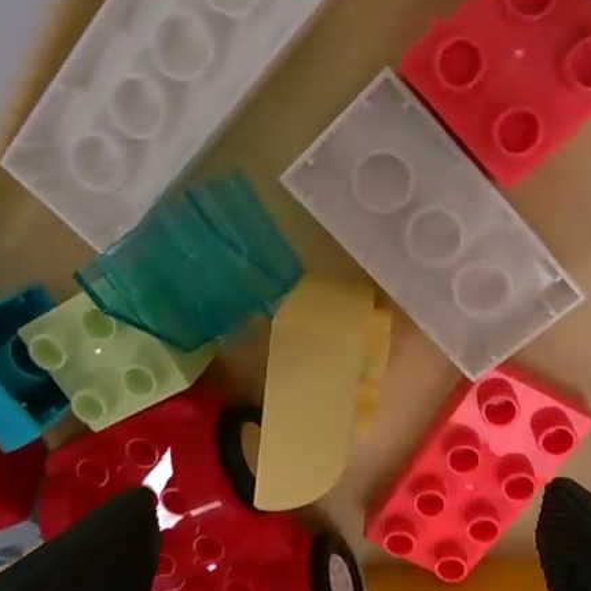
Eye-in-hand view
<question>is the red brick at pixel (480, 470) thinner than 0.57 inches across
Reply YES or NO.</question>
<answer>NO</answer>
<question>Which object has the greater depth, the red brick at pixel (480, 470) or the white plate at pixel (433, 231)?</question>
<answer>red brick</answer>
